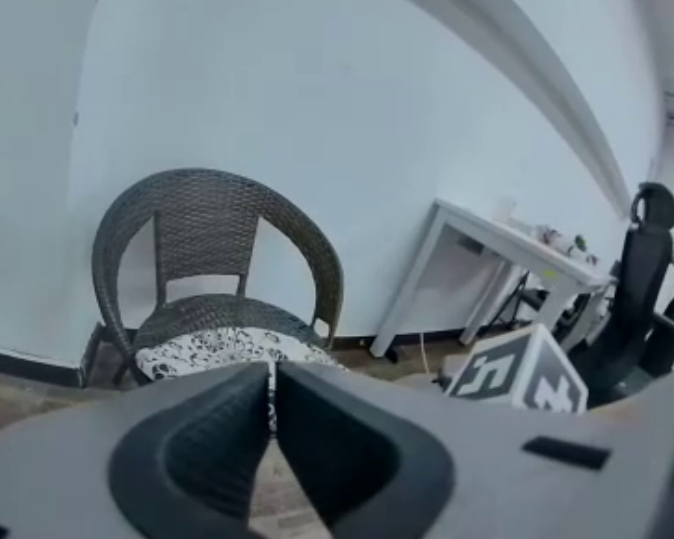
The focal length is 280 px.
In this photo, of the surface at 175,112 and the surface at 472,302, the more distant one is the surface at 472,302.
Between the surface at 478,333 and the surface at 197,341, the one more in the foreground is the surface at 197,341.
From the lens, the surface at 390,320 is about 51 in away.
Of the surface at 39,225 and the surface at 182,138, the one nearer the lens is the surface at 39,225.
